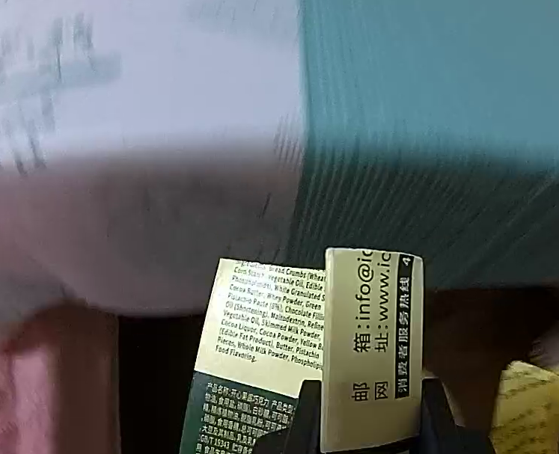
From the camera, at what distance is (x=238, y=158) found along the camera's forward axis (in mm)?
176

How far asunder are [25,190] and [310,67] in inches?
5.24

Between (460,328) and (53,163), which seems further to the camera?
(460,328)

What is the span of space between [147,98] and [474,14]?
180 millimetres

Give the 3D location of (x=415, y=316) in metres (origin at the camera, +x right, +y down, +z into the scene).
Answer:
(0.030, 0.020, 0.098)

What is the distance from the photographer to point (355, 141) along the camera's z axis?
0.175 m

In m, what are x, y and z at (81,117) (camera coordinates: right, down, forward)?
(-0.084, -0.047, 0.176)

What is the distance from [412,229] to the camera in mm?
220

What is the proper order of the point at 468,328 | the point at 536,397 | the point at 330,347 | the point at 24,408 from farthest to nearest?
the point at 468,328, the point at 24,408, the point at 536,397, the point at 330,347

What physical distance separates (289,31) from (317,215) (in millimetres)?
88

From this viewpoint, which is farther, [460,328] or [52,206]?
[460,328]

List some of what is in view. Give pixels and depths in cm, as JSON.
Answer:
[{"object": "table", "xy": [170, 19], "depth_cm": 20.8}, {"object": "carton", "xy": [370, 371], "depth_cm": 9.2}]

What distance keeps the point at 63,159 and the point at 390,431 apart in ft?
0.505

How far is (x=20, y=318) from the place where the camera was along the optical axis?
283mm

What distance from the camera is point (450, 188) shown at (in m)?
0.193

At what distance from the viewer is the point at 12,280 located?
0.778 feet

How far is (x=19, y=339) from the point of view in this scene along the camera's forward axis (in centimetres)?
29.4

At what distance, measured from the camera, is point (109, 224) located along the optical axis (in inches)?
7.97
